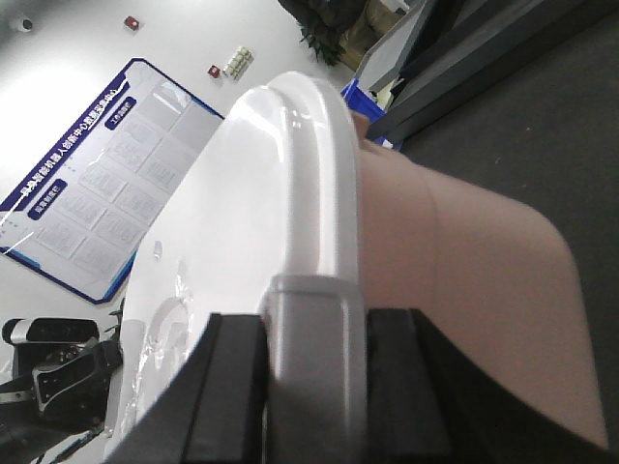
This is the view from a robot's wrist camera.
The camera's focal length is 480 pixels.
> What distance is pixel x=311, y=421 from the camera at? Use a full sentence.
The range from the camera to pixel x=311, y=421 is 89 mm.
> Give an estimate of the distance between the lid at x=252, y=214 and pixel x=493, y=267. Use a full sentence.
The direct distance between the lid at x=252, y=214 and pixel x=493, y=267 works out to 73 mm.
> Check if pixel x=332, y=337 is closer to camera than the lid at x=252, y=214.
yes
> From this vantage point, how far off is pixel x=493, y=267? Use a full sentence.
The estimated depth of pixel x=493, y=267 from the camera is 142 mm.
> whats closer to the camera pixel x=461, y=72 or pixel x=194, y=190
Use a full sentence.
For pixel x=461, y=72 versus pixel x=194, y=190, closer to the camera is pixel x=194, y=190.
> What is the depth value of pixel x=491, y=158? Use a full sentence.
The distance between the camera and pixel x=491, y=158 comes out to 729 mm.
> What is the distance between the camera and pixel x=184, y=260? Use a full sentence.
The depth of pixel x=184, y=260 is 195 mm.
